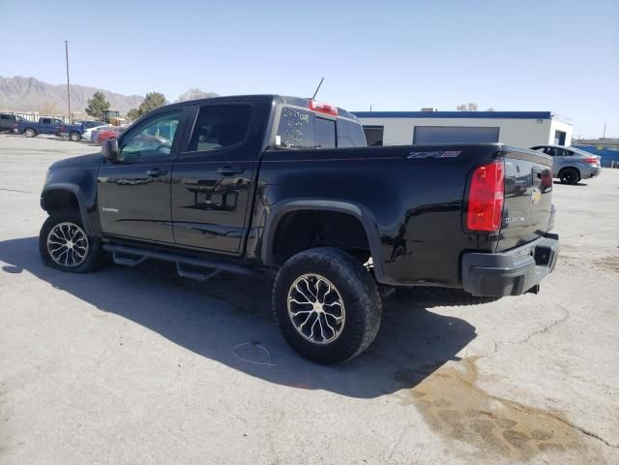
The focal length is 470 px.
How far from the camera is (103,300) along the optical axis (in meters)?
4.58

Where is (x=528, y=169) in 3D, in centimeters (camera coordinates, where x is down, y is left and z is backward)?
(-45, -154, -330)

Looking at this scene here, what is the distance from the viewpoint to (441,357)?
3.68 metres

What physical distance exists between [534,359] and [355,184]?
6.55 feet

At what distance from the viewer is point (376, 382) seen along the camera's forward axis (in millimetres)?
3268

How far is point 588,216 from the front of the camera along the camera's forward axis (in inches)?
436

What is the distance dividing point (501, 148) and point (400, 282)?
1059mm

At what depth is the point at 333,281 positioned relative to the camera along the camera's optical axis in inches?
131

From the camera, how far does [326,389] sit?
10.3 ft

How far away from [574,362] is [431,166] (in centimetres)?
201

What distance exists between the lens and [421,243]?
3029 millimetres

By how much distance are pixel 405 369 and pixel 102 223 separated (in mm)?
3538

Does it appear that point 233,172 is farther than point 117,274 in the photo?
No

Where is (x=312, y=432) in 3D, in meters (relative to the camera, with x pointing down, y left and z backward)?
(1.13, -0.02, -2.66)

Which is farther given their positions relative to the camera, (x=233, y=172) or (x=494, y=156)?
(x=233, y=172)

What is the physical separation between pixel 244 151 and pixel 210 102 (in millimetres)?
763

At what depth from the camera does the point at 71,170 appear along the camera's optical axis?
17.4 ft

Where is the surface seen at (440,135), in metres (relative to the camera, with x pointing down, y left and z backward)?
(-7.35, -9.91, -35.44)

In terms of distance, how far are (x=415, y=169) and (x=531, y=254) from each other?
116cm

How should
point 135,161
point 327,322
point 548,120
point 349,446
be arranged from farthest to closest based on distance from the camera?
1. point 548,120
2. point 135,161
3. point 327,322
4. point 349,446

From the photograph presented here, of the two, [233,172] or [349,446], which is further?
[233,172]

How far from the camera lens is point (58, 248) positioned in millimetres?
5516

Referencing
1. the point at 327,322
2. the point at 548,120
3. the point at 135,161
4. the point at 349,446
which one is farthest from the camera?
the point at 548,120
